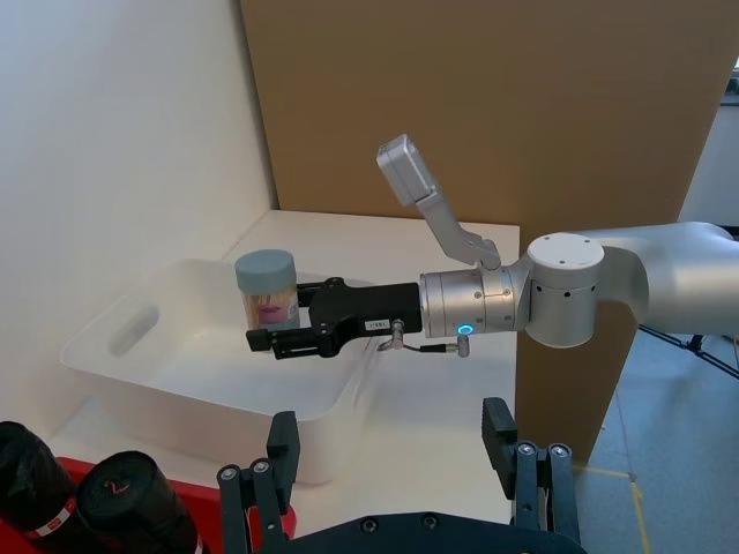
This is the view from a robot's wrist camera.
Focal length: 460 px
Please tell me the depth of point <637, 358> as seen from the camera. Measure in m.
1.453 meters
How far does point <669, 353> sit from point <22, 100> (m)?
1.724 meters
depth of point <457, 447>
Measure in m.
0.459 meters
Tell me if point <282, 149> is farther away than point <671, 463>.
no
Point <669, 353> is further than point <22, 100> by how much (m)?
1.035 meters
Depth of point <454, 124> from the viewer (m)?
0.739 meters
